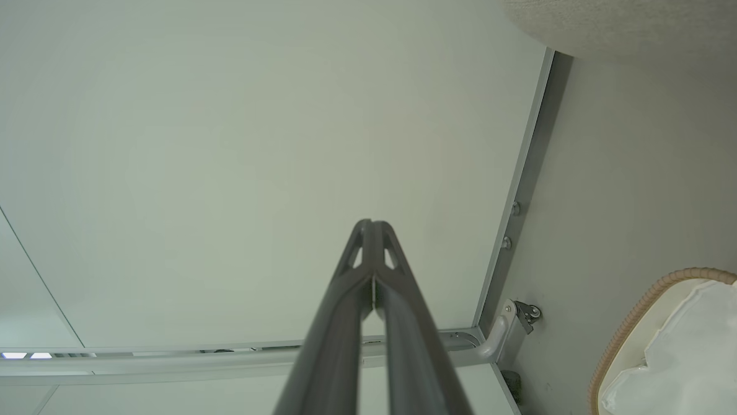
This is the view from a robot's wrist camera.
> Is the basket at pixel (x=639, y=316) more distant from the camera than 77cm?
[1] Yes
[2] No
[2] No
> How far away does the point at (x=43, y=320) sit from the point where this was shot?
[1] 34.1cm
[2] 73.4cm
[2] 73.4cm
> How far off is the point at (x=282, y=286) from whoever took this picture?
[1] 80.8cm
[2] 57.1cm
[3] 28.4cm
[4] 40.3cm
[1] 80.8cm
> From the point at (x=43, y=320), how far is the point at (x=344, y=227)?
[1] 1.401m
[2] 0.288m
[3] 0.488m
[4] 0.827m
[4] 0.827m
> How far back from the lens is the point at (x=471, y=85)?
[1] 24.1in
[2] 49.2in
[1] 24.1in
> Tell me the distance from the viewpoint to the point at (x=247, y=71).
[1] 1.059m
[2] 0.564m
[2] 0.564m
